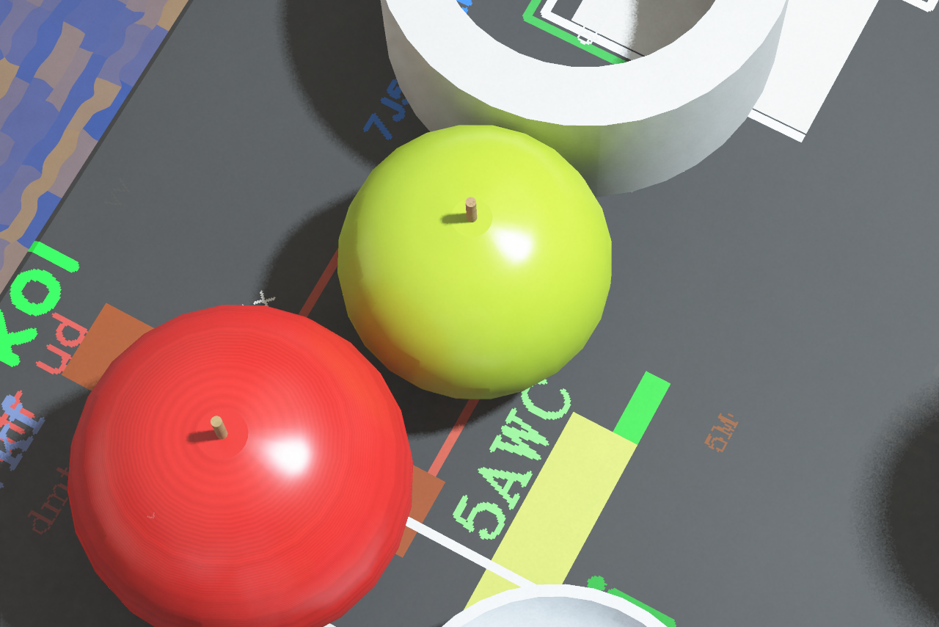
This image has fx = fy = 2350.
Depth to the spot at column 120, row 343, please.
roughly 61.2 centimeters
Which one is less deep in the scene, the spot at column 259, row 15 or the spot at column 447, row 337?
the spot at column 447, row 337
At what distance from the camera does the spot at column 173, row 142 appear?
roughly 63.0 centimeters
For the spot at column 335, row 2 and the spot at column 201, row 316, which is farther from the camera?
the spot at column 335, row 2
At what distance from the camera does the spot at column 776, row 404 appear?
roughly 60.2 centimeters
